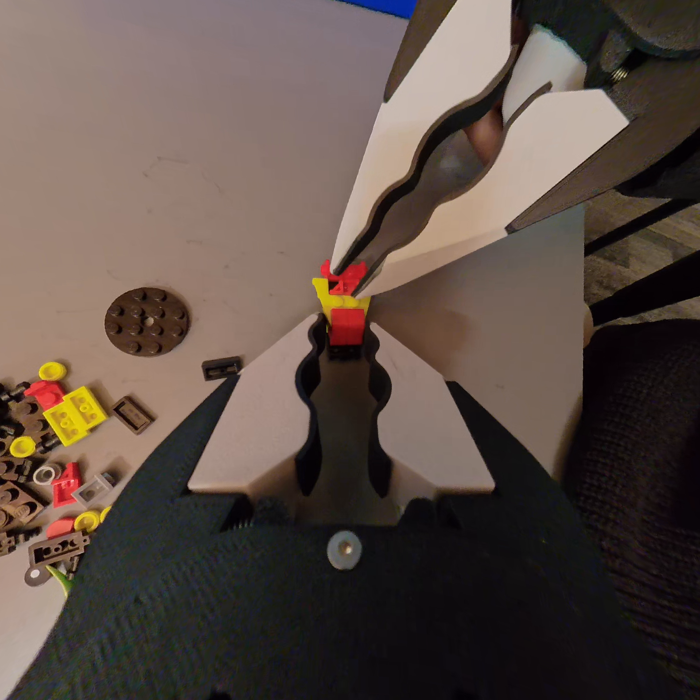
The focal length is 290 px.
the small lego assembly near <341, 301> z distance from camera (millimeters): 140
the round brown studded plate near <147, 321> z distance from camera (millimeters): 133
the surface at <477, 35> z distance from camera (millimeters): 91
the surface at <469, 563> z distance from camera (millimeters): 49
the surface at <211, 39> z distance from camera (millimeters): 168
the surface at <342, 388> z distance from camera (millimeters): 151
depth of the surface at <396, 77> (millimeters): 101
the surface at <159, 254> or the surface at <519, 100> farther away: surface at <159, 254>
